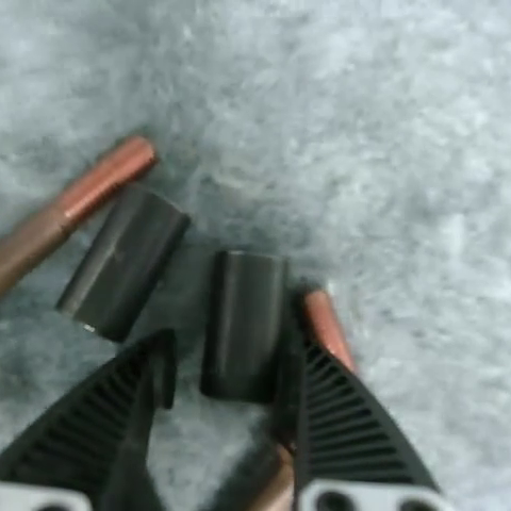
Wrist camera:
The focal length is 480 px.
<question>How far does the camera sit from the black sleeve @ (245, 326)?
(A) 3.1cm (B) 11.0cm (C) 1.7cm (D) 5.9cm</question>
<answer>(B)</answer>
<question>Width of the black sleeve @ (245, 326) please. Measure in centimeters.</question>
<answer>1.7cm.</answer>
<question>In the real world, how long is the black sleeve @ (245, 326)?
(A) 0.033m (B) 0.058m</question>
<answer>(A)</answer>
